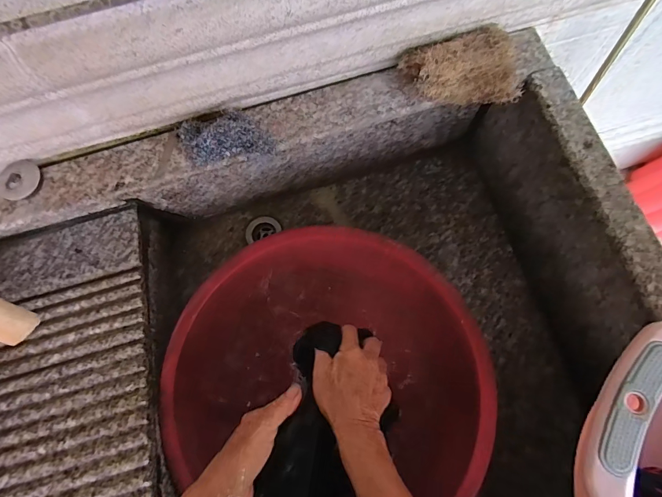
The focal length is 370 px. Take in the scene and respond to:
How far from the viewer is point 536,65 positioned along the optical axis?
1.367 feet

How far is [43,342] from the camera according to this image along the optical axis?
1.489 ft

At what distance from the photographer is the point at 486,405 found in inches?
15.94

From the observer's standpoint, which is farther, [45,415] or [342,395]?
[45,415]

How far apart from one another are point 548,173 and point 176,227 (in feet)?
1.789

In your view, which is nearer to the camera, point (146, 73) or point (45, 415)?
point (146, 73)

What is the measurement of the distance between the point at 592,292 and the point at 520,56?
11.19 inches

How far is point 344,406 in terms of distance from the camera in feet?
1.158

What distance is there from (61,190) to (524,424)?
25.79 inches

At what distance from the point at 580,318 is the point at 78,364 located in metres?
0.621

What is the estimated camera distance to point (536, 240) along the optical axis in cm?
51.4

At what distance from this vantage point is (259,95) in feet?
1.348

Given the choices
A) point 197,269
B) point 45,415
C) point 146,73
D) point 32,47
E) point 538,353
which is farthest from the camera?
point 197,269

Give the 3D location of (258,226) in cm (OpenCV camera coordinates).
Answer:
(-12.1, -3.6, 62.1)

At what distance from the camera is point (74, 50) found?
0.302 meters

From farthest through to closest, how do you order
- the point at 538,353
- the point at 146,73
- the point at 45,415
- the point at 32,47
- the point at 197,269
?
the point at 197,269
the point at 538,353
the point at 45,415
the point at 146,73
the point at 32,47

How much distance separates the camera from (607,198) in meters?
0.370

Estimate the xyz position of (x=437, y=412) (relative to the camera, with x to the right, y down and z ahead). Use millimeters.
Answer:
(135, 207, 469)

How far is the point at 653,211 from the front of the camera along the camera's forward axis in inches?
40.19

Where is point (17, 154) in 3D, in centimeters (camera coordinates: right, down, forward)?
(-33.7, -10.1, 39.8)

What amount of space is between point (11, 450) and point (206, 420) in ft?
0.667

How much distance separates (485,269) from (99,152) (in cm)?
54.5

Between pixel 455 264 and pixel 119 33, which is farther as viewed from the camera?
pixel 455 264
